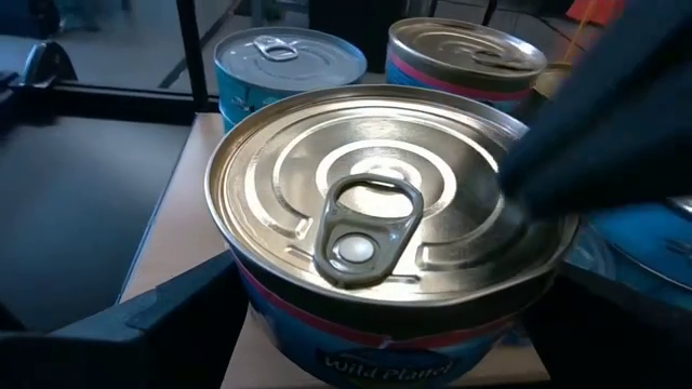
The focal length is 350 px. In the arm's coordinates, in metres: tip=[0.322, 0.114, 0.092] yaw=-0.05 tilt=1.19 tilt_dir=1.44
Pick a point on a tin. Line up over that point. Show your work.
Tin: pixel (377, 226)
Where the gripper would land: (381, 259)
Gap right in the image ~ -0.010 m
Gap up in the image ~ -0.018 m, after correcting for the viewing angle (in raw pixels, the point is above the landing spot)
Image right, in the arm's axes = (cos(yaw), sin(yaw)) = (cos(-0.05), sin(-0.05)) = (0.999, -0.050)
Image up, in the arm's axes = (-sin(yaw), cos(yaw)) = (0.050, 0.999)
Move = gap right * image right + gap up * image up = -0.010 * (0.999, -0.050) + (-0.018) * (0.050, 0.999) = (-0.011, -0.017) m
Goal = tip + move = (0.322, 0.114) + (-0.011, -0.017) = (0.311, 0.097) m
Length of the move = sqrt((-0.011)**2 + (-0.017)**2) = 0.02025 m
Lined up before the move (within 0.02 m)? 0.02025 >= 0.02, so no
